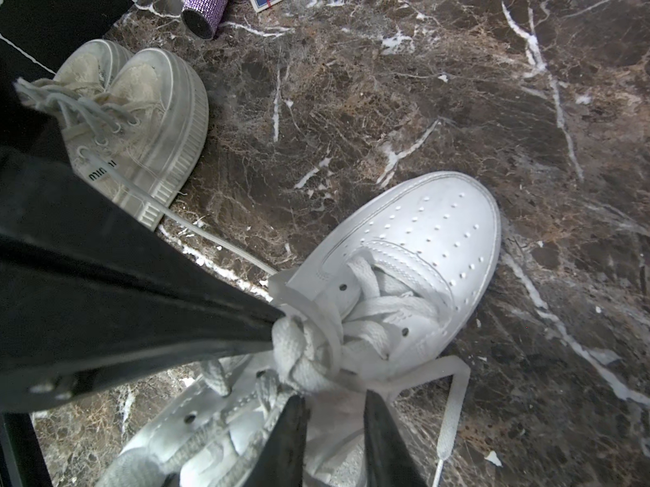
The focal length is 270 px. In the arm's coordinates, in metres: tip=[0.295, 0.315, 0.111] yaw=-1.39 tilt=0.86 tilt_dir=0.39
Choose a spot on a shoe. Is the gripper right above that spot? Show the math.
Shoe: pixel (378, 300)
Where the gripper would land: (331, 406)
Offset right in the image ≈ 0.016 m
Offset up in the image ≈ 0.039 m
Image right, in the arm's axes = (cos(yaw), sin(yaw)) = (cos(-1.39), sin(-1.39)) = (0.180, -0.984)
Image up, in the arm's axes = (-sin(yaw), cos(yaw)) = (0.984, 0.180)
Move = offset right * image right + offset up * image up = 0.016 * (0.180, -0.984) + 0.039 * (0.984, 0.180) = (0.041, -0.009) m
Target = tip + move = (0.295, 0.315) + (0.041, -0.009) = (0.336, 0.306) m
Distance to move = sqrt(0.041^2 + (-0.009)^2) = 0.042 m
Lined up (within 0.02 m)? 0.042 >= 0.02, so no
